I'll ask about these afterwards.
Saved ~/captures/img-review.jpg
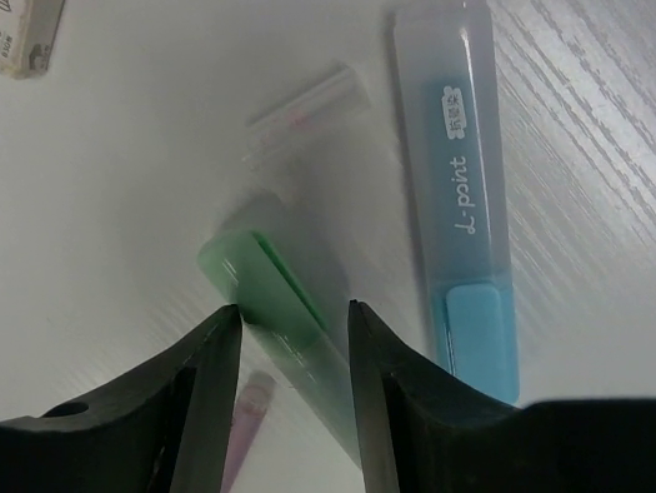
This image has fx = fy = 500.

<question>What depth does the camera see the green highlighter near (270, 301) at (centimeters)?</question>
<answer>14.4 cm, roughly.</answer>
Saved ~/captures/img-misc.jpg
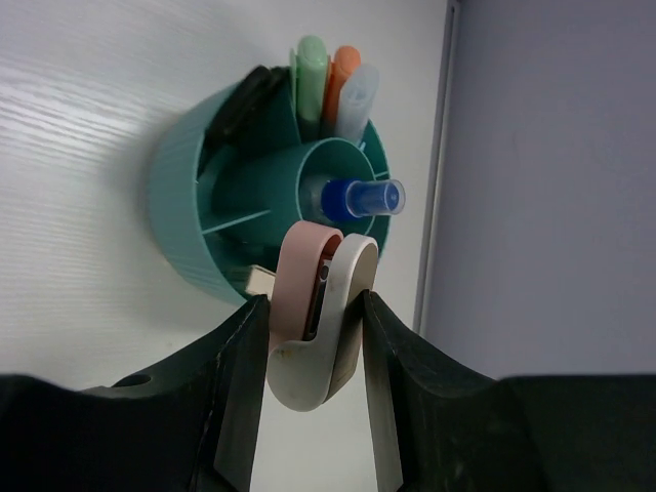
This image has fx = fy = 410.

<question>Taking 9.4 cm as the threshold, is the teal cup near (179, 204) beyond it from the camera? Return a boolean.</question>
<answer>true</answer>
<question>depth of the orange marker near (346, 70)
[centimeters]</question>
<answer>Roughly 20.7 cm.</answer>
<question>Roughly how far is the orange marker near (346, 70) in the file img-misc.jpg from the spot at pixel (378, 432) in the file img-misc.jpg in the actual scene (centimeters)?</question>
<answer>About 17.6 cm, straight-line.</answer>
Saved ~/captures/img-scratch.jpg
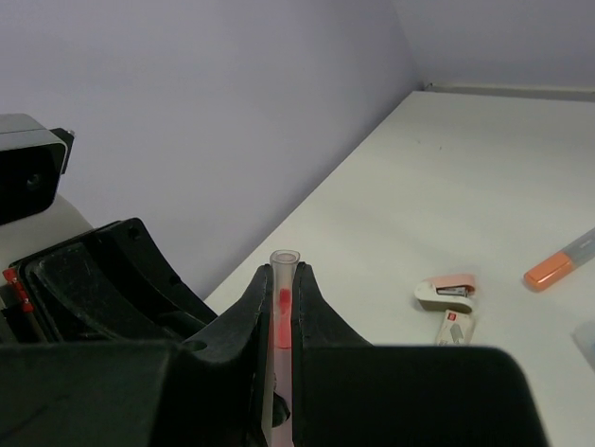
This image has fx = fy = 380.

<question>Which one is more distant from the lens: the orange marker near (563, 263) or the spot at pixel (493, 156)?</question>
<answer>The spot at pixel (493, 156) is further.</answer>
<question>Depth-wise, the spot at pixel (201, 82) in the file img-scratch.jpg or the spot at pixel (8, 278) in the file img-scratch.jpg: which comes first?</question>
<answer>That would be the spot at pixel (8, 278) in the file img-scratch.jpg.</answer>
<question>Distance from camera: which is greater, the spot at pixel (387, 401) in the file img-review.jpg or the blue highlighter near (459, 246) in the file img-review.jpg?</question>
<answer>That's the blue highlighter near (459, 246) in the file img-review.jpg.</answer>
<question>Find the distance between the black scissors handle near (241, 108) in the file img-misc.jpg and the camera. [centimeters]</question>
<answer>I'd say 20.0 cm.</answer>
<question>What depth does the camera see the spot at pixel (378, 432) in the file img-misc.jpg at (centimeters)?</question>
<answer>The camera is 9.1 cm from the spot at pixel (378, 432) in the file img-misc.jpg.</answer>
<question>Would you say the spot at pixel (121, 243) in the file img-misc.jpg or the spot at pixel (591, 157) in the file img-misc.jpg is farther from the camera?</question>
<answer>That's the spot at pixel (591, 157) in the file img-misc.jpg.</answer>
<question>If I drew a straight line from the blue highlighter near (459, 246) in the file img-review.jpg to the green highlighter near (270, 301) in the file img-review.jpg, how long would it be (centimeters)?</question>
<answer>About 5.5 cm apart.</answer>
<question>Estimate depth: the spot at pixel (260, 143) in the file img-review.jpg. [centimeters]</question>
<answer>14.4 cm.</answer>
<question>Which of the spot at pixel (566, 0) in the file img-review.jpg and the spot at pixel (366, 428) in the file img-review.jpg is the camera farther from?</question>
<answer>The spot at pixel (566, 0) in the file img-review.jpg is more distant.</answer>
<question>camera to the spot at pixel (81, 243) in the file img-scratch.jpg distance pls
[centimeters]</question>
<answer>It's roughly 16.9 cm from the lens.</answer>
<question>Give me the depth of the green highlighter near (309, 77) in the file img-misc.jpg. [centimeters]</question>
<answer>About 20.6 cm.</answer>
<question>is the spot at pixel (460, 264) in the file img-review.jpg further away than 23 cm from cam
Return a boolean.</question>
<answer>false</answer>
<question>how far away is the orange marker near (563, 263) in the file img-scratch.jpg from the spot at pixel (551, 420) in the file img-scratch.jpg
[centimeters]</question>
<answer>~15.2 cm</answer>
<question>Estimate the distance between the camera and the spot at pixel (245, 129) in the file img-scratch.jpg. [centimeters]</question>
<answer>Around 66.2 cm.</answer>
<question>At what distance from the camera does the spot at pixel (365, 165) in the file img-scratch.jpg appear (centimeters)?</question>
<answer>It's 69.8 cm away.</answer>
